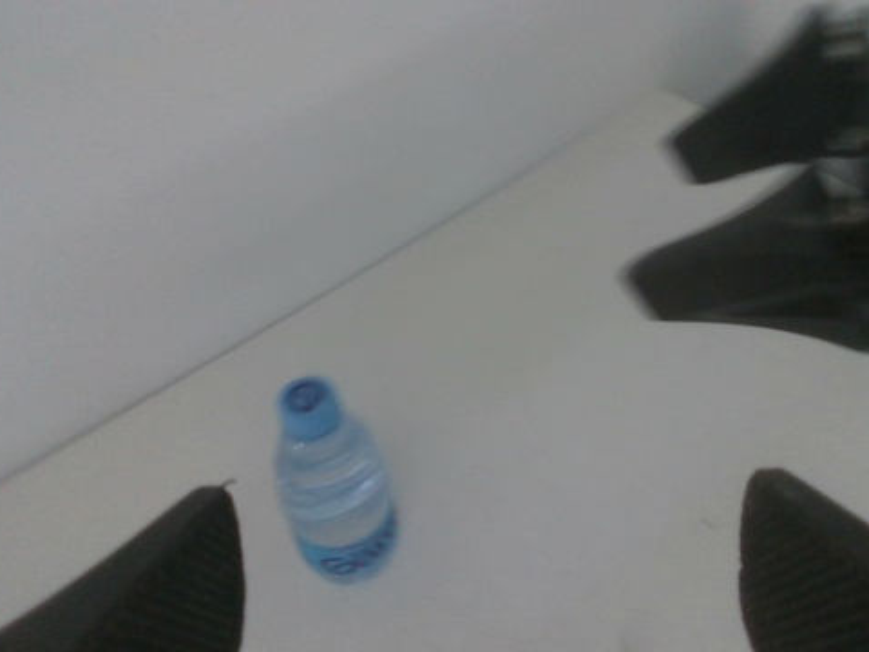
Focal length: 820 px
<question>How much is the width of the bottle near (332,488), in inches? Just the number.</question>
<answer>2.4</answer>
<question>Distance of the bottle near (332,488) from the lens, in inches? Just the number.</question>
<answer>17.0</answer>
